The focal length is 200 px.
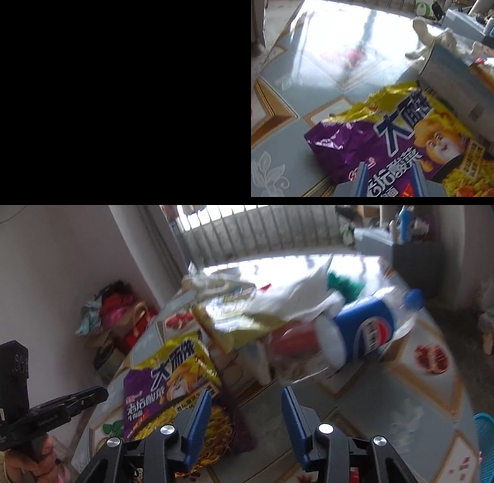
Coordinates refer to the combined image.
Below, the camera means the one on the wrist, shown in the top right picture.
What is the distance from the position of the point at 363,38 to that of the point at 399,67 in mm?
115

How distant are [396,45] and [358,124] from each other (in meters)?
0.259

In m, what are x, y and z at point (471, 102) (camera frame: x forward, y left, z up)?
(0.252, -0.137, -0.003)

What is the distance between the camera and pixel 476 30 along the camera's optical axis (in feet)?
3.219

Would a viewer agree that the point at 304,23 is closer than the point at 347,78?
No

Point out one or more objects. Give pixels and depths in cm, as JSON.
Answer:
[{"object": "cardboard box", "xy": [467, 88], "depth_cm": 25.0}, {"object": "fruit-patterned table", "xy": [266, 172], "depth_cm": 16.8}]

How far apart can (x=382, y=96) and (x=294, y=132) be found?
111 mm

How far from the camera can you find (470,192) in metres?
0.167

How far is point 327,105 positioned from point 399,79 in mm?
130

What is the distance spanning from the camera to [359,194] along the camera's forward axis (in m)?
0.084

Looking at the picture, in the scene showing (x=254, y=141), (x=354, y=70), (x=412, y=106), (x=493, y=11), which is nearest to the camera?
(x=254, y=141)

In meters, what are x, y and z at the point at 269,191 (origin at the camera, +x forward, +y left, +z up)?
(0.154, 0.100, -0.084)

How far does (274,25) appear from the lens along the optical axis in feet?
4.770

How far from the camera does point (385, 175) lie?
17.6 cm

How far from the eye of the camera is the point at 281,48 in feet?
1.081

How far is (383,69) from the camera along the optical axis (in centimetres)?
33.6

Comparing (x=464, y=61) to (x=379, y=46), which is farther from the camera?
(x=379, y=46)

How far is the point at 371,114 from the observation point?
0.219m
